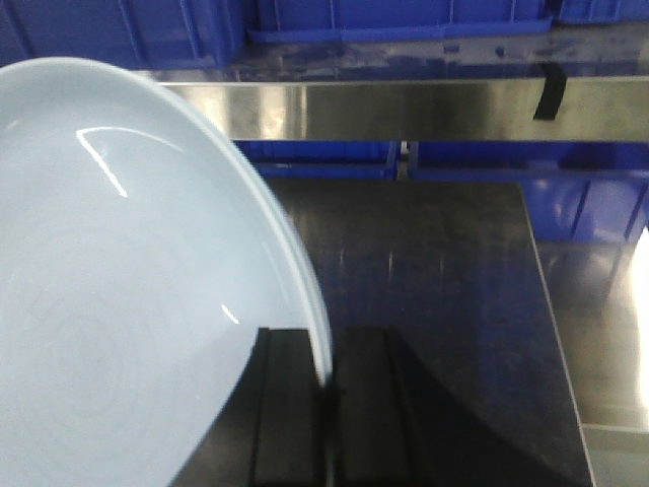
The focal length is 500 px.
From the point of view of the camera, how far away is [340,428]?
8.4 centimetres

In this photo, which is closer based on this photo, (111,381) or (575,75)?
(111,381)

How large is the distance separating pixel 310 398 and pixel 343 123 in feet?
1.36

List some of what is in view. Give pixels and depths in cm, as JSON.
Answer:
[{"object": "black tape strip", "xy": [549, 90], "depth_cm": 43.2}]

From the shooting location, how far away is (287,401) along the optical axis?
3.48 inches

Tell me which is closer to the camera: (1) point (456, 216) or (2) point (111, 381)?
(2) point (111, 381)

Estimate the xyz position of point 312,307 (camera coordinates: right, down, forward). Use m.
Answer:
(-0.003, 0.016, 0.105)

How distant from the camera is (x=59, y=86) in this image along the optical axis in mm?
139

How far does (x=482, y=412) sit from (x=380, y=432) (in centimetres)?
25.0

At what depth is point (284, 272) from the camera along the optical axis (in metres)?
0.13

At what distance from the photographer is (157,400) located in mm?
150

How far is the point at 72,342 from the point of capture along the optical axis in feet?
0.52

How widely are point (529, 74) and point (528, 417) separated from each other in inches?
11.61

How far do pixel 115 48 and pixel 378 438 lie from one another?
578 mm

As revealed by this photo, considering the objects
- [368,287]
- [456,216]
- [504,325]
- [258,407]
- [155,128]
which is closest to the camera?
[258,407]

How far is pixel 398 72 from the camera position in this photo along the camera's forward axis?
1.604 ft

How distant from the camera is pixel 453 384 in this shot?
12.63 inches

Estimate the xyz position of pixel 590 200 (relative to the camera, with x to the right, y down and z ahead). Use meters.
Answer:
(0.468, -0.051, 0.898)
